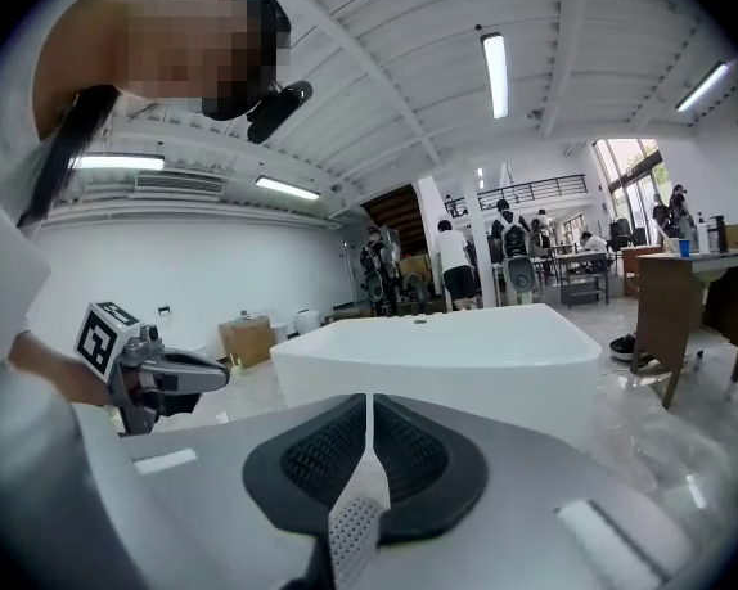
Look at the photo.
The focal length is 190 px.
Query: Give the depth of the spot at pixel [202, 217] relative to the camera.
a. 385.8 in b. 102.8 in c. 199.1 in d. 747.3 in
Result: b
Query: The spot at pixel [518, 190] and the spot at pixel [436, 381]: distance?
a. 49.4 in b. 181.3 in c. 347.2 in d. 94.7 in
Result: c
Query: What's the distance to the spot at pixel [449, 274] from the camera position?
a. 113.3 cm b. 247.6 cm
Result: b
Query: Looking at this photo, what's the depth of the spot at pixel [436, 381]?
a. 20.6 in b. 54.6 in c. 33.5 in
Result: a
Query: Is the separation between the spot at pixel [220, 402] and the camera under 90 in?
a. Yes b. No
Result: a
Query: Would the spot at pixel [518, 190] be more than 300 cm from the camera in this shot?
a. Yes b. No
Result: a
